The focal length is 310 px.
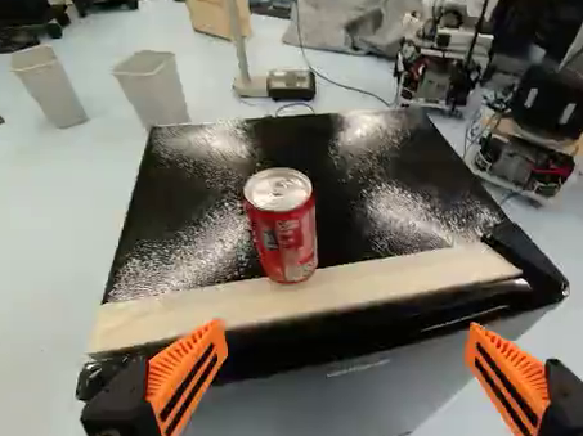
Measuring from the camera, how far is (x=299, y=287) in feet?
1.047

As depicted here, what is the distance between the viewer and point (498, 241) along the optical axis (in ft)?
1.042

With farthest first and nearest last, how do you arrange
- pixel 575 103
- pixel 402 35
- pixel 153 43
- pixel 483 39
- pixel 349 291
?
pixel 153 43 → pixel 402 35 → pixel 483 39 → pixel 575 103 → pixel 349 291

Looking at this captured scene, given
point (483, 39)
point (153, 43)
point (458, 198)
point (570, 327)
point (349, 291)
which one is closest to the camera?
point (349, 291)

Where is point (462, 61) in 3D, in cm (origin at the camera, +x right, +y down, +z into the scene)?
(110.6, -101.6, 197.4)

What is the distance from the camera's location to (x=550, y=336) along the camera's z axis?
963 mm

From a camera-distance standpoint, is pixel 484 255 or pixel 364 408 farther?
pixel 364 408

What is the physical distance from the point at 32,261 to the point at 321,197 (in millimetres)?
1565

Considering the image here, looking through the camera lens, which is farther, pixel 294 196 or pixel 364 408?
pixel 364 408

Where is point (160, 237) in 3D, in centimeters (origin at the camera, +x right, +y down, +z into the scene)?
(-14.9, 2.5, 39.3)

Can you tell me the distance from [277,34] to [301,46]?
1.604 feet

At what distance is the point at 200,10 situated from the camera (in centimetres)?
340.5

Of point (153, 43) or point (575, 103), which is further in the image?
point (153, 43)

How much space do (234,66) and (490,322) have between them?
3.127 metres

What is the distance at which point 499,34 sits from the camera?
7.640ft

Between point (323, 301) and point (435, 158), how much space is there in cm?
30.4

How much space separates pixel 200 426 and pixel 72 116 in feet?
8.079

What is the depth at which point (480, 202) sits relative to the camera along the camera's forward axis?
15.10 inches

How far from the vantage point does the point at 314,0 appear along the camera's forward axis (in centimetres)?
402.8

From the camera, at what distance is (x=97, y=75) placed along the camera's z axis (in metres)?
2.950

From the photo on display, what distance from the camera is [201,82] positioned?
276.7 centimetres

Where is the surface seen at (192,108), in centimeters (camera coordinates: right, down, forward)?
(-67.0, -75.0, 245.9)

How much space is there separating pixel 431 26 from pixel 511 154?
109.6cm
